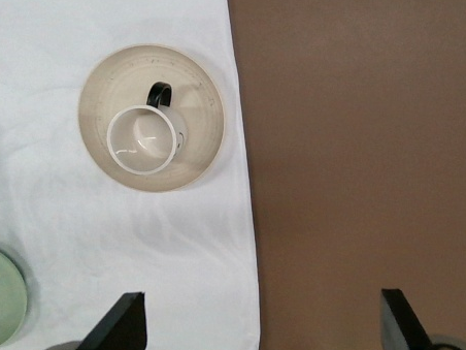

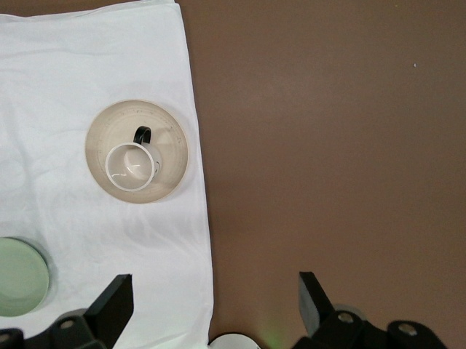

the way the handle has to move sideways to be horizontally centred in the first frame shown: right.
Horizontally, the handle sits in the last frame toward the left.
